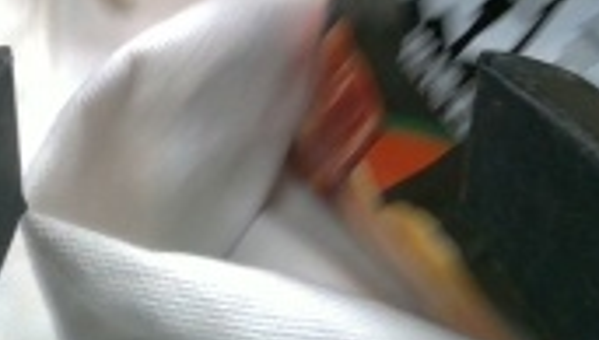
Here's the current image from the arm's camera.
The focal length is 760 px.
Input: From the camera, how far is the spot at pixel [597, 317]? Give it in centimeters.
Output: 8.3 cm
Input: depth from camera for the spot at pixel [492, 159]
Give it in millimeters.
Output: 100 mm
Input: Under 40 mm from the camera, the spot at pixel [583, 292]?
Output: nope
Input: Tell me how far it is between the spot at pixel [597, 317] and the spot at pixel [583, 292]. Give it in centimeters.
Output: 0.3 cm
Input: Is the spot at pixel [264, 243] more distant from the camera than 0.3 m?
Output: nope
